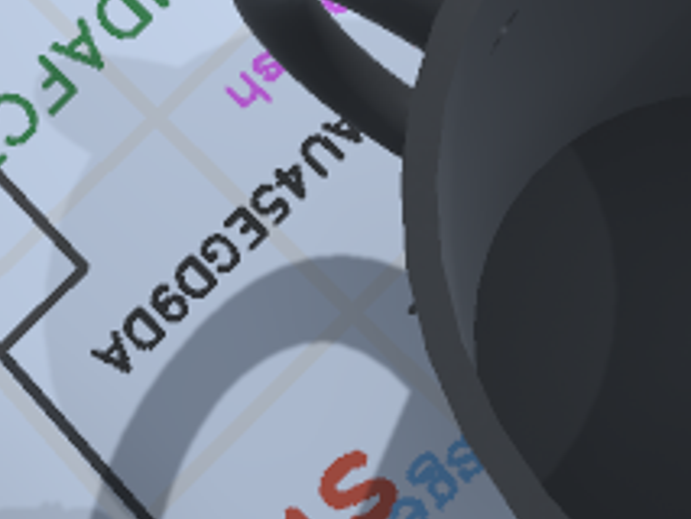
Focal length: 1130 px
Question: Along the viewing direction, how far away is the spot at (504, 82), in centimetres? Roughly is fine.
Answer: Approximately 12 cm.

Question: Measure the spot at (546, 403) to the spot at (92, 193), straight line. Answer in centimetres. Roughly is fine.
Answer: Approximately 9 cm.

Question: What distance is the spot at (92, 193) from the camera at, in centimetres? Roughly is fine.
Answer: Approximately 20 cm.

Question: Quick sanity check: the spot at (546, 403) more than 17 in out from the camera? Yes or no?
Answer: No.

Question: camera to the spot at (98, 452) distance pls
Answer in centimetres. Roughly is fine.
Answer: Approximately 19 cm.

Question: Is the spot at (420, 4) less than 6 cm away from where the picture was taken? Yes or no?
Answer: No.

